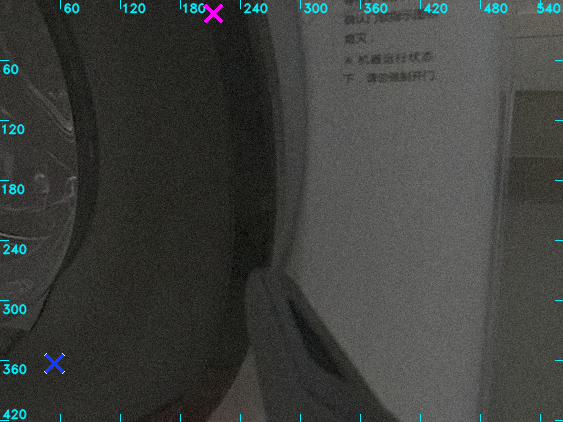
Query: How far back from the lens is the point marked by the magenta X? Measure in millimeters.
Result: 203
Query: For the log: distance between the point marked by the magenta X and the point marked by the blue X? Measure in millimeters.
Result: 216
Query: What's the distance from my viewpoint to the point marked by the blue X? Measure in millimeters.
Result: 337
